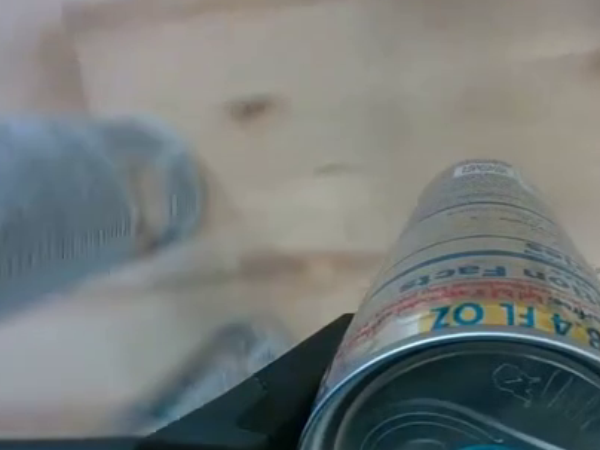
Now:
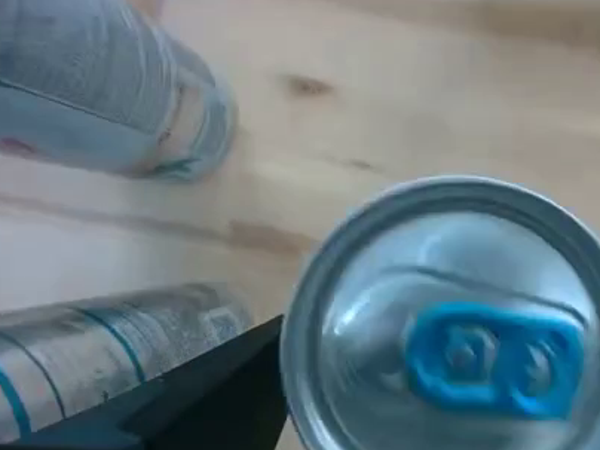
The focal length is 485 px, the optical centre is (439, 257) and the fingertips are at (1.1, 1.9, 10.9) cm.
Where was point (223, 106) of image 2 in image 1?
[181, 159]
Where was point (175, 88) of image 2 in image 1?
[126, 177]
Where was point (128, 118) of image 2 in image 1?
[99, 236]
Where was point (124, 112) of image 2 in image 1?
[92, 235]
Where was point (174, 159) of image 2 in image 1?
[160, 234]
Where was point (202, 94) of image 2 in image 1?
[156, 162]
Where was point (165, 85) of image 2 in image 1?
[117, 181]
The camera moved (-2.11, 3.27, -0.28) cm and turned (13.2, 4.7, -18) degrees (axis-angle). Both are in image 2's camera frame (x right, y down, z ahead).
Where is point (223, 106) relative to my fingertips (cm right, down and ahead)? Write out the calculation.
In image 1: (181, 159)
Lens distortion: small
Corrected for the turn = (181, 159) rotated by (-13.2, -4.7, 18) degrees = (166, 187)
Disparity in y = 187 - 106 = 81 px
Pixels from centre = 187 - 257 = -70 px
Depth = (focal length * move down - pixels from centre * move ahead) / disparity = (485 * 3.27 - (-70) * (-0.28)) / 81 = (1585.95 - 19.6) / 81 = 1566.35 / 81 = 19.3 cm
Right of the camera = (x - centre x) * depth / focal length = (223 - 439) * 19.3 / 485 = -8.6 cm
Down from the camera = (y - centre y) * depth / focal length = (106 - 257) * 19.3 / 485 = -6.0 cm
From the fingertips = (right, down, depth) - fingertips = (-8.6, -6.0, 19.3) - (1.1, 1.9, 10.9) = (-9.7, -7.9, 8.4) cm
Between the fingers? no
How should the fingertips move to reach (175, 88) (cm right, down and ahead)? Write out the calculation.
In image 1: (126, 177)
Lens distortion: small
Corrected for the turn = (126, 177) rotated by (-13.2, -4.7, 18) degrees = (104, 186)
Disparity in y = 186 - 88 = 98 px
Pixels from centre = 186 - 257 = -71 px
Depth = (focal length * move down - pixels from centre * move ahead) / disparity = (485 * 3.27 - (-71) * (-0.28)) / 98 = (1585.95 - 19.88) / 98 = 1566.07 / 98 = 16.0 cm
Right of the camera = (x - centre x) * depth / focal length = (175 - 439) * 16.0 / 485 = -8.7 cm
Down from the camera = (y - centre y) * depth / focal length = (88 - 257) * 16.0 / 485 = -5.6 cm
From the fingertips = (right, down, depth) - fingertips = (-8.7, -5.6, 16.0) - (1.1, 1.9, 10.9) = (-9.8, -7.5, 5.1) cm
Between the fingers? no
